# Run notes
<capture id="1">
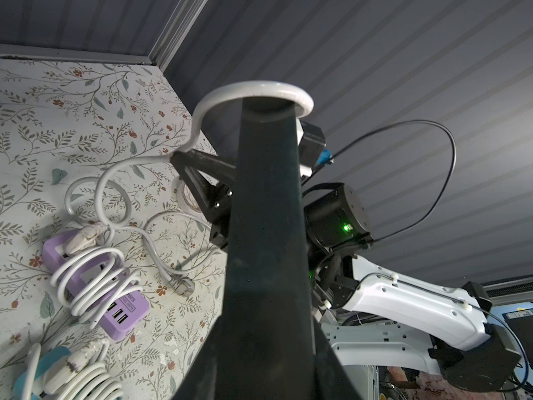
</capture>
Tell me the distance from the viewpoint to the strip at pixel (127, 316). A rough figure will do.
Its depth is about 300 mm.

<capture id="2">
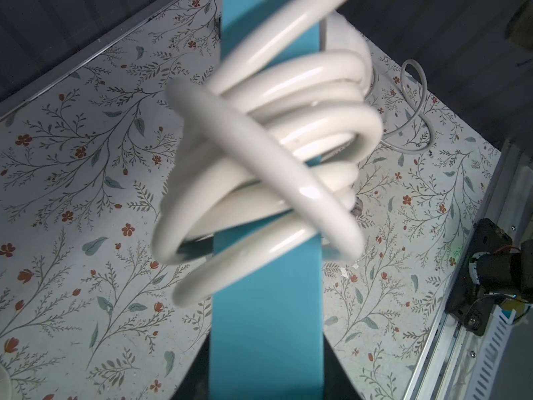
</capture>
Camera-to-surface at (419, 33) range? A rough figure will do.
It's about 478 mm away.

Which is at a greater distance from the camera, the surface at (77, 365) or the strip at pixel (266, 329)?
The surface at (77, 365), it's more distant.

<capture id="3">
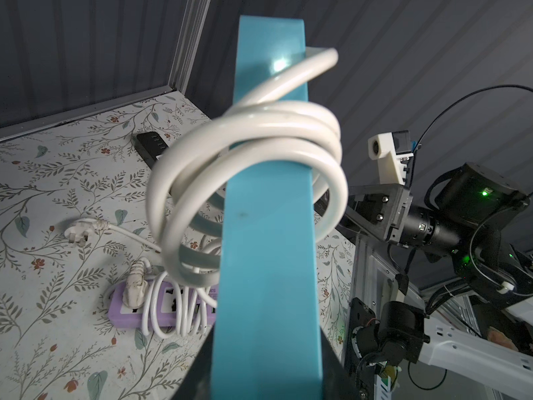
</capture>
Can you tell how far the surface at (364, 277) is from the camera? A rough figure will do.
It's about 642 mm away.

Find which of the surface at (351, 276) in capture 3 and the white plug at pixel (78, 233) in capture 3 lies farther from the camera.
I'd go with the surface at (351, 276) in capture 3.

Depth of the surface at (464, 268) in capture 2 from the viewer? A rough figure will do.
409 mm, roughly.

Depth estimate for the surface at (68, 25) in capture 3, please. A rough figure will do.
369 mm.

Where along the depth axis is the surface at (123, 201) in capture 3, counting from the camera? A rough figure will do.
Roughly 405 mm from the viewpoint.

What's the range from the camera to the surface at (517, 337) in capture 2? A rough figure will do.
The camera is 402 mm from the surface at (517, 337) in capture 2.

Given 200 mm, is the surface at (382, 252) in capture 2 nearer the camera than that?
no

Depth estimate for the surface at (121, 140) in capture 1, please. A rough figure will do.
470 mm, roughly.

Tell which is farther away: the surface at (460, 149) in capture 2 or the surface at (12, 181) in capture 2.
The surface at (460, 149) in capture 2 is deeper.

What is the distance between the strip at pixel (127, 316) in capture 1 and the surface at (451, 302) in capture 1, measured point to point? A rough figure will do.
About 451 mm, straight-line.

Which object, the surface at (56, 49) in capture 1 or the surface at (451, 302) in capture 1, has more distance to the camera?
The surface at (56, 49) in capture 1 lies farther out.

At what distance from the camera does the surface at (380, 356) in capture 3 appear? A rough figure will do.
424 mm from the camera.

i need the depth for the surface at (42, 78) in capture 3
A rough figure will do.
The surface at (42, 78) in capture 3 sits about 387 mm away.

